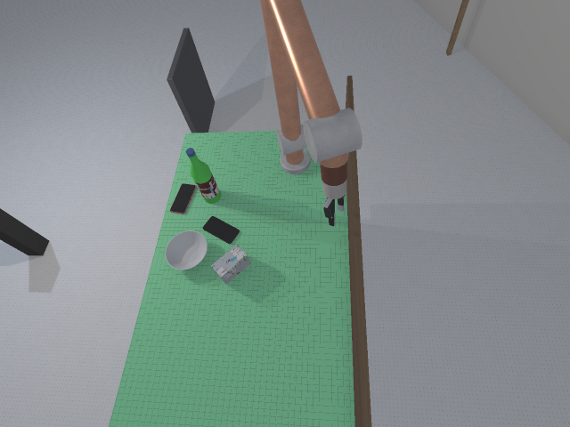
Input: How far away does the bowl near 186,250 sit from the point where this was shot?
Output: I'd estimate 4.7 feet.
Input: Give the 3D distance separating the bowl near 186,250 and the box near 231,264.
Output: It's about 0.8 feet.
Input: Let me know whether the box near 231,264 is farther from the camera than 9 feet. True or false?
Output: False.
Input: Distance of the spot at 294,152 from the lens?
Output: It's 4.9 feet away.
